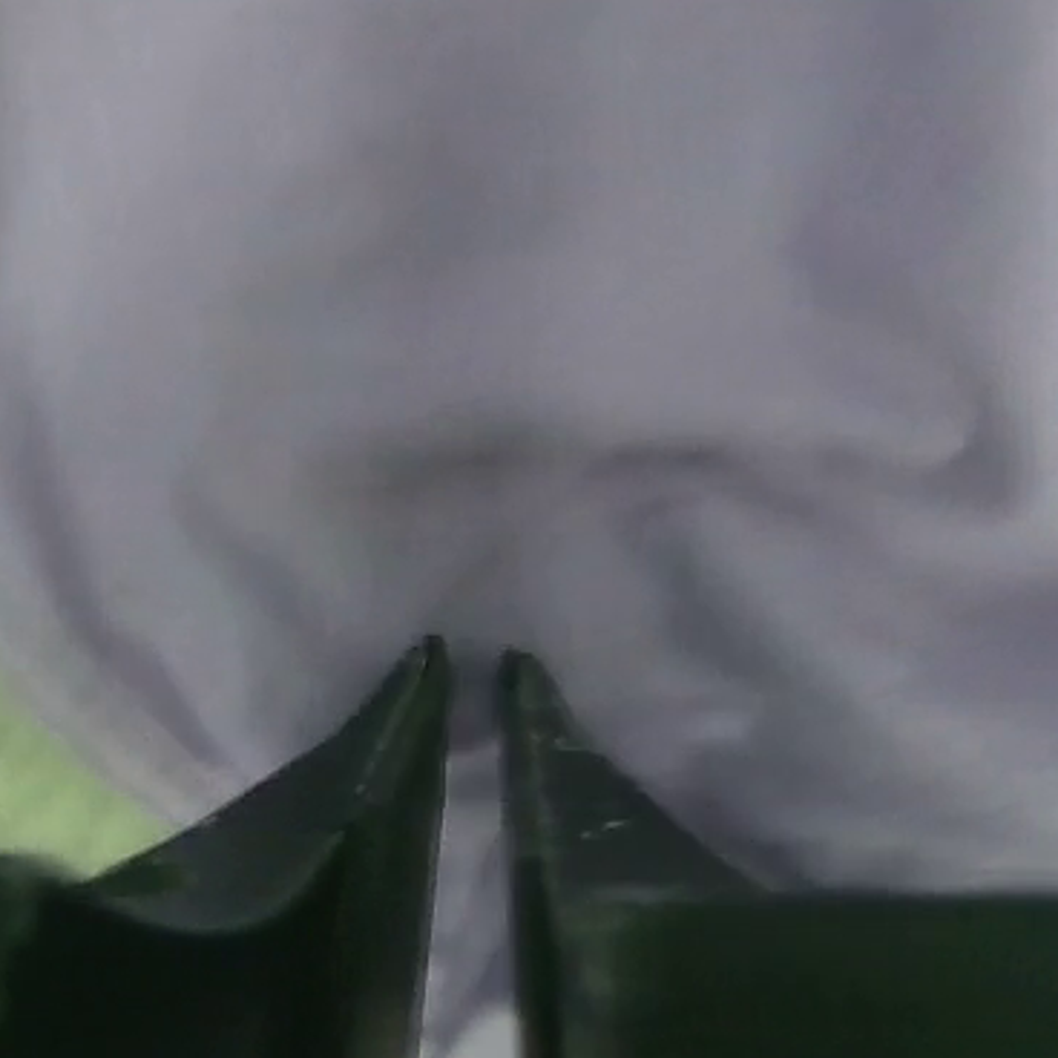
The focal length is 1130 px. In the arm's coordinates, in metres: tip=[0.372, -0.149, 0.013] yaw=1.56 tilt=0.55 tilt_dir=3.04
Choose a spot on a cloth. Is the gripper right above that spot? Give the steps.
Cloth: pixel (838, 294)
Where the gripper would land: (471, 672)
Error right in the image ≈ 0.043 m
Error up in the image ≈ 0.050 m
Image right, in the arm's axes = (cos(yaw), sin(yaw)) = (cos(1.56), sin(1.56)) = (0.011, 1.000)
Image up, in the arm's axes = (-sin(yaw), cos(yaw)) = (-1.000, 0.011)
Move = error right · image right + error up · image up = 0.043 · (0.011, 1.000) + 0.050 · (-1.000, 0.011) = (-0.050, 0.044) m
New position = tip + move = (0.372, -0.149) + (-0.050, 0.044) = (0.322, -0.105) m
Distance to move = √((-0.050)² + 0.044²) = 0.067 m
Lined up (within 0.02 m)? 0.067 ≥ 0.02, so no
